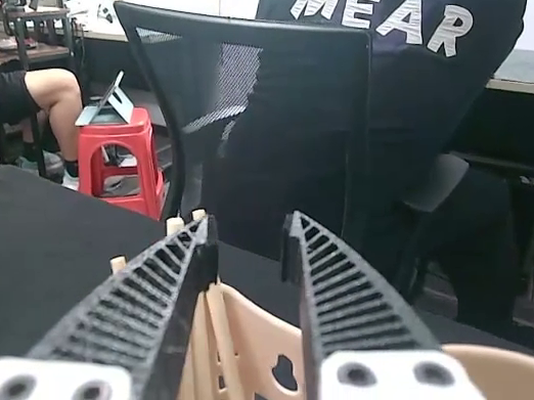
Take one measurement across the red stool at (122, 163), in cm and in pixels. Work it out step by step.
Actual span ≈ 25.9 cm
Endpoints: (79, 163), (157, 163)
Span in pixels = 157 − 79 = 78 px
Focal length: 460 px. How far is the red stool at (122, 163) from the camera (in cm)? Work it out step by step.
Distance from the camera = focal length × actual span / span in pixels = 460 × 25.9 / 78 = 152.7 cm
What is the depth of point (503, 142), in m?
1.341
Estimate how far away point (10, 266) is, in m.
0.417
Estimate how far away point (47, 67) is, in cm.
190.4
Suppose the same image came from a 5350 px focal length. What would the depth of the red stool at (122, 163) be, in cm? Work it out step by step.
Distance from the camera = focal length × actual span / span in pixels = 5350 × 25.9 / 78 = 1776.5 cm
